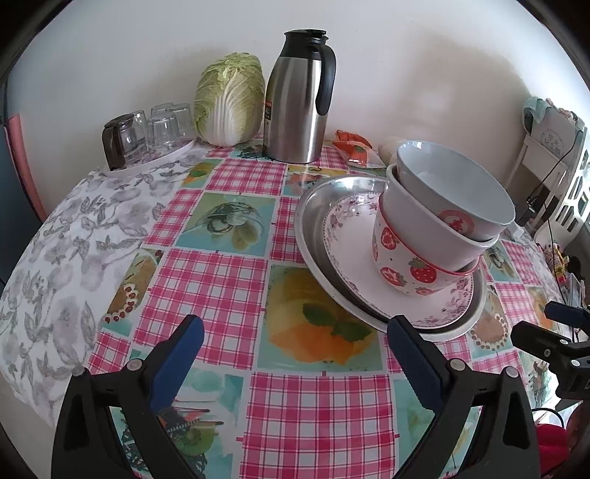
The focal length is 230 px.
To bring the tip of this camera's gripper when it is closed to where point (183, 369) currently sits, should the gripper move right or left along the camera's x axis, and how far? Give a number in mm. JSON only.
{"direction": "left", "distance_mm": 47}

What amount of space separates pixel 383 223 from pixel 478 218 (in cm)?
7.8

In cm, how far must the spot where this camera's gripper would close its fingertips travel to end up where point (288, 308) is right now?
8.9

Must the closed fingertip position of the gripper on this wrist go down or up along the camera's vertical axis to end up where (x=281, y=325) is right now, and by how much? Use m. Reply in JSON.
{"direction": "down", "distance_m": 0.033}

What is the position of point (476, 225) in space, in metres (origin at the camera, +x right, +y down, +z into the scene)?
(0.115, -0.018, 0.109)

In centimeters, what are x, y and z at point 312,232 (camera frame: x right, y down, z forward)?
(1.8, -2.0, 21.6)

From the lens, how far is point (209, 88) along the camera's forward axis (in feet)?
1.053

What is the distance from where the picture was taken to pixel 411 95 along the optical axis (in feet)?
1.462

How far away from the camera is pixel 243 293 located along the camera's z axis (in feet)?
0.733

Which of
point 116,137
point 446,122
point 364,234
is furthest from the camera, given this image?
point 446,122

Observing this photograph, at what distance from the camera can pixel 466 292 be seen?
184 mm

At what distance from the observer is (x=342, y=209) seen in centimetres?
24.7

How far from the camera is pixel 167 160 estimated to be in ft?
1.295

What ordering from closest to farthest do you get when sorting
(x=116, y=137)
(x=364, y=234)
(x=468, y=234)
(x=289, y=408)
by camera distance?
(x=468, y=234), (x=289, y=408), (x=364, y=234), (x=116, y=137)

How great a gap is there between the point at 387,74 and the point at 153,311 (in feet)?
2.253

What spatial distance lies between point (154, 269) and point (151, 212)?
0.371 ft

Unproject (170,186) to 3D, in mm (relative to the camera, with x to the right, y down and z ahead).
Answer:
(-213, -115, 336)

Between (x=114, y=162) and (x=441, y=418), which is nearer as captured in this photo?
(x=441, y=418)

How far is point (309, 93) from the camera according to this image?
32.7cm

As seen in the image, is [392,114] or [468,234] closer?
[468,234]

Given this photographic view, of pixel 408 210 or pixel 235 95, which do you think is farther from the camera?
pixel 235 95

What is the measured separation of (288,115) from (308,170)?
114 mm

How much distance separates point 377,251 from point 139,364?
0.622 ft

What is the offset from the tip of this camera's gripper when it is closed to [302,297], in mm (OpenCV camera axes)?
(9, 10, 97)

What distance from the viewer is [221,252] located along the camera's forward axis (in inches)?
10.02

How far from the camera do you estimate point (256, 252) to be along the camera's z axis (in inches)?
10.27

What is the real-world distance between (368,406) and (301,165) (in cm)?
40.5
